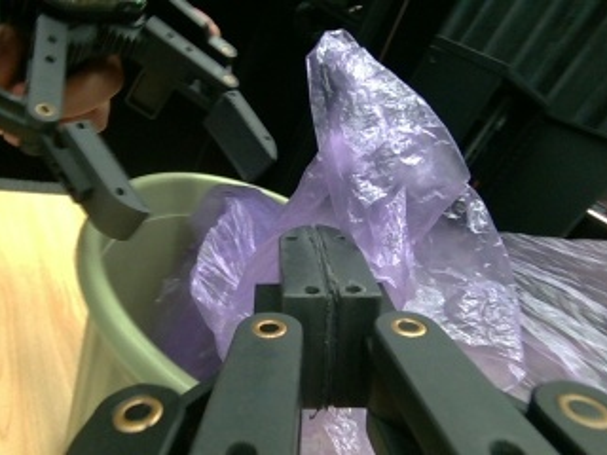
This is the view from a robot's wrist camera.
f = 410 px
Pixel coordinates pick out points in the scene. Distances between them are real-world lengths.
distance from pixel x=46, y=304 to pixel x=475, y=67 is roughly 149.3cm
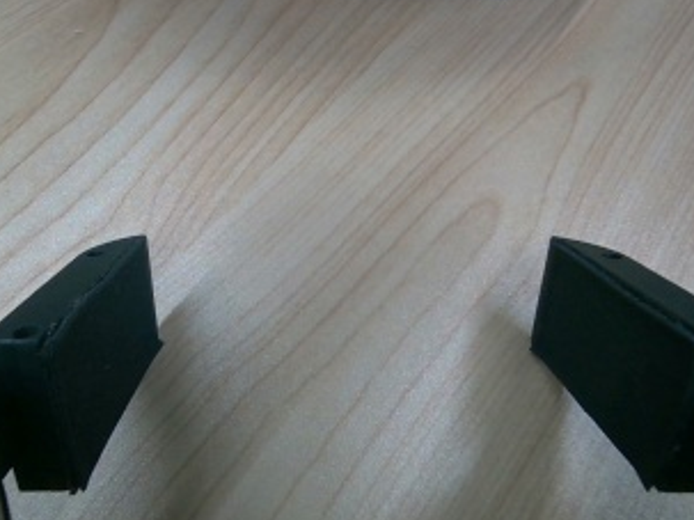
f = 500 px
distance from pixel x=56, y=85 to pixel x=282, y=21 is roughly 6.5cm
